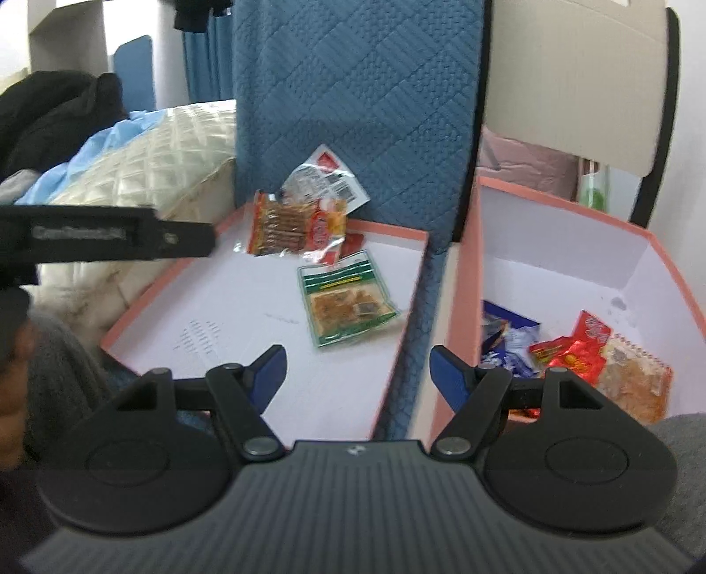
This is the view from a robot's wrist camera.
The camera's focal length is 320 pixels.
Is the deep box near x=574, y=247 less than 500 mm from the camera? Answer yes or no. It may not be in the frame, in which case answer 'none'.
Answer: Yes
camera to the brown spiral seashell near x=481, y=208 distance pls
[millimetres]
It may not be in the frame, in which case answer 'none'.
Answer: none
